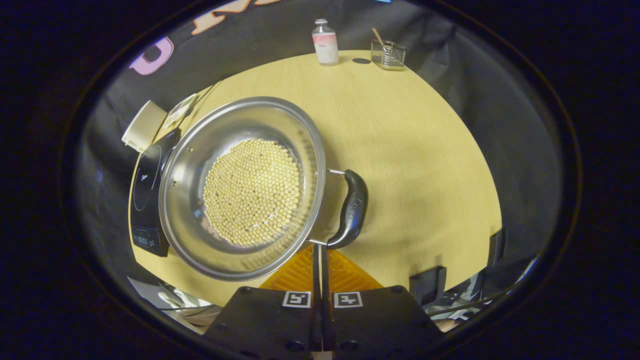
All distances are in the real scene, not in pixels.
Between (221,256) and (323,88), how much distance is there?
0.408m

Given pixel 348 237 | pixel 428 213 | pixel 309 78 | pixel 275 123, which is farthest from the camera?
pixel 309 78

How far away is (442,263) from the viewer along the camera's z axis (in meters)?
0.161

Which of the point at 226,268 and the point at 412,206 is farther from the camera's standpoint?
the point at 412,206

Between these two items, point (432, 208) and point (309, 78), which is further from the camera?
point (309, 78)

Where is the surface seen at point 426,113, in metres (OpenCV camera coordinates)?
(0.217, -0.164, 0.246)

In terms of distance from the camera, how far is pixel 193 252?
0.168 metres

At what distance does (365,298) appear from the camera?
5.9 centimetres

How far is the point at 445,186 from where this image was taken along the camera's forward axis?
0.199 metres

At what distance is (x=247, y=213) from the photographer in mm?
227

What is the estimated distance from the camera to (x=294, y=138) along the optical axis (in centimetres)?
22.3

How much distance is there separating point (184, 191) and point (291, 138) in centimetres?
23.9

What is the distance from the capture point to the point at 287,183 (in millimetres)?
232

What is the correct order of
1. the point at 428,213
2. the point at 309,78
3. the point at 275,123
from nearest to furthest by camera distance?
the point at 428,213 < the point at 275,123 < the point at 309,78

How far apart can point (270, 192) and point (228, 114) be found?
0.170 meters

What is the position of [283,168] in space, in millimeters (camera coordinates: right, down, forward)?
(-56, -27, 240)

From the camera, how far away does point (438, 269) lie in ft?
0.488

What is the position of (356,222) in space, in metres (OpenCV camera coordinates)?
(0.031, 0.038, 0.134)

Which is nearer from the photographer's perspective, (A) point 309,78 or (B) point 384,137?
(B) point 384,137

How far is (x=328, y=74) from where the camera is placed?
1.039ft

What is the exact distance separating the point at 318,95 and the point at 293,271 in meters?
0.341

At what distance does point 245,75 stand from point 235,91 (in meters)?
0.113

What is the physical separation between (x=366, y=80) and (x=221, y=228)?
460mm
